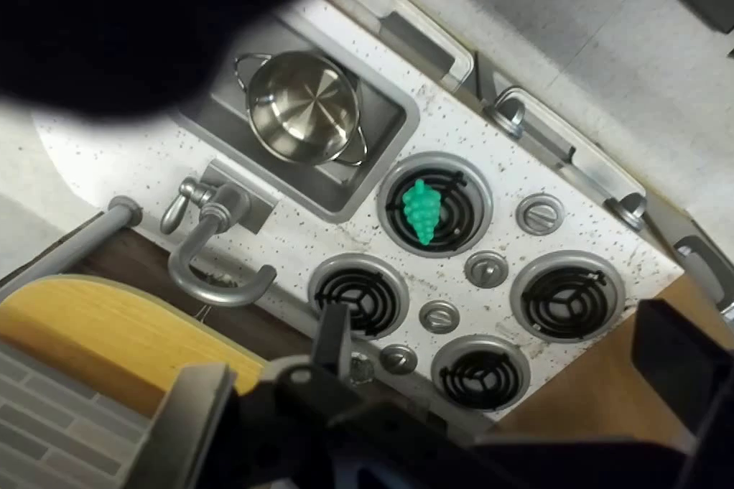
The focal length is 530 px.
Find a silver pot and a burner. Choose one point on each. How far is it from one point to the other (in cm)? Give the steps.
Silver pot: pixel (302, 98), depth ≈ 60.9 cm
Burner: pixel (449, 174), depth ≈ 58.3 cm
Offset in the image plane ≈ 19.1 cm
Depth offset = 60.9 - 58.3 = 2.6 cm
Distance = √(offset in the image plane² + depth offset²) = √(19.1² + 2.6²) = 19.3 cm
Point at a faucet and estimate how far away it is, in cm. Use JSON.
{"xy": [225, 203], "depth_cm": 59.9}
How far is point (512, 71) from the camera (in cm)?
106.1
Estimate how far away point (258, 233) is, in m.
0.66
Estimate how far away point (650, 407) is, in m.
0.55
